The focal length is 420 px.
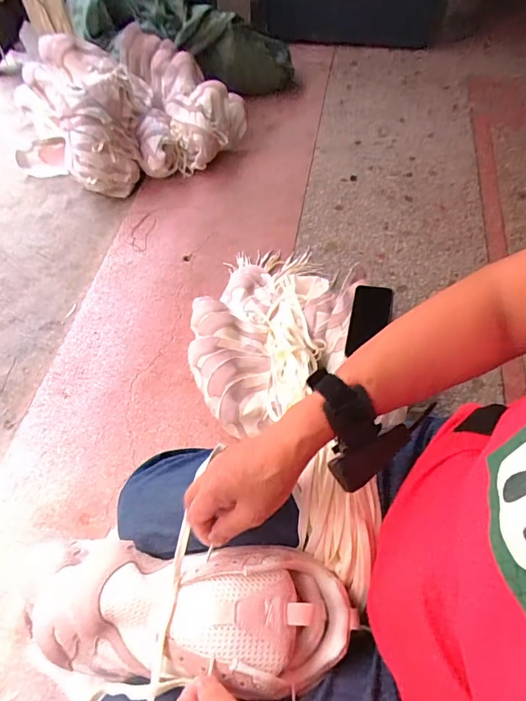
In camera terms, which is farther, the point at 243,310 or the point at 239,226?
the point at 239,226

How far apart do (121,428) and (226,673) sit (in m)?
0.658

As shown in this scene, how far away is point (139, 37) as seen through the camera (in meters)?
1.329

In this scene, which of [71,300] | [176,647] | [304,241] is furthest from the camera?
[304,241]

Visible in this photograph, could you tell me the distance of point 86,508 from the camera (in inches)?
32.51

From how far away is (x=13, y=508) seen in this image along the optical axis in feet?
2.720

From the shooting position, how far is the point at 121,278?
112.9 centimetres

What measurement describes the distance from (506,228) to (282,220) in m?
0.669

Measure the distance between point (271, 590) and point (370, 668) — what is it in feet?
0.344

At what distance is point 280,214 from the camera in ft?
4.207

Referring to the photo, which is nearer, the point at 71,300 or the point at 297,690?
the point at 297,690

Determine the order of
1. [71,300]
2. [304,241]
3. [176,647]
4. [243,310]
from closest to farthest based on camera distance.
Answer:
[176,647]
[243,310]
[71,300]
[304,241]

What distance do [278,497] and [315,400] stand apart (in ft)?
0.265

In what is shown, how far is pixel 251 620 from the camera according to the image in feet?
1.104

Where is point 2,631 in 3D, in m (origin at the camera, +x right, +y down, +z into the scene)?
(-0.447, 0.482, 0.721)

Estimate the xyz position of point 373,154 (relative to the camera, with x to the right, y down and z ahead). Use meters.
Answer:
(0.374, -0.662, 1.420)

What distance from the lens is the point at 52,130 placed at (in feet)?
4.420

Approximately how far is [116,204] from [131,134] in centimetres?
20.6

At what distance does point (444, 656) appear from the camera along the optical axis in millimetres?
258

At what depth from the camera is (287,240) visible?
1246 millimetres

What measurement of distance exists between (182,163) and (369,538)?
127.5 centimetres

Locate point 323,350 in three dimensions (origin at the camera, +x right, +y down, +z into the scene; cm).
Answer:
(12.4, 0.1, 85.8)

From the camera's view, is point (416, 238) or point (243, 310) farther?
point (416, 238)
